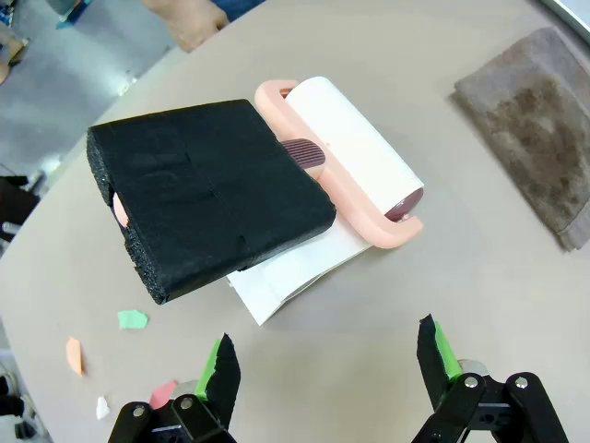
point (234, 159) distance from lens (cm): 14
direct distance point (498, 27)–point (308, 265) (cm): 30
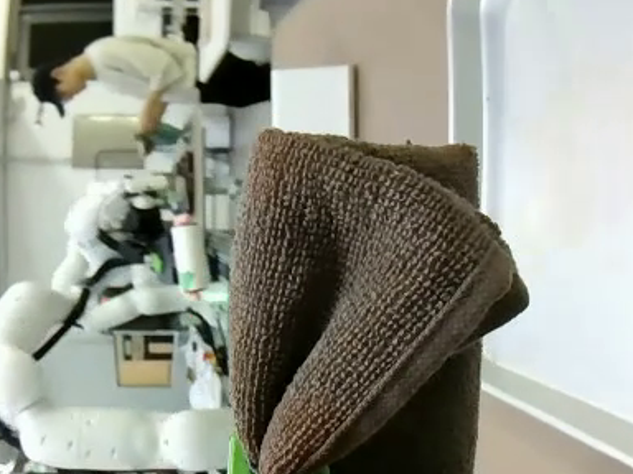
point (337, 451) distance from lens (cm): 11
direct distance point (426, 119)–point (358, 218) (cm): 51
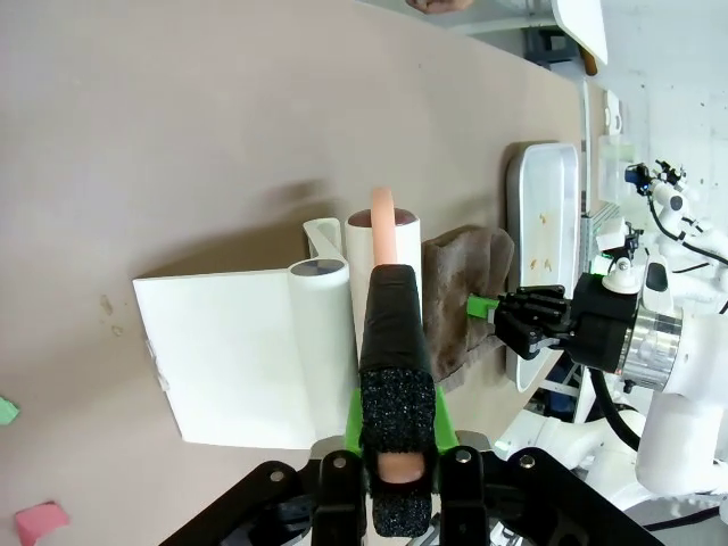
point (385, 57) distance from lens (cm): 29
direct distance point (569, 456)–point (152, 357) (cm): 85
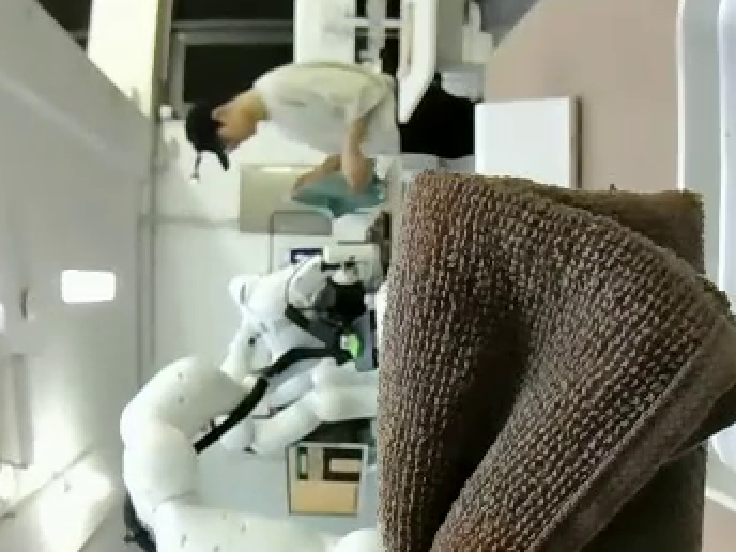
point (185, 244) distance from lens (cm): 609
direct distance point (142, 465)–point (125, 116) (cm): 465
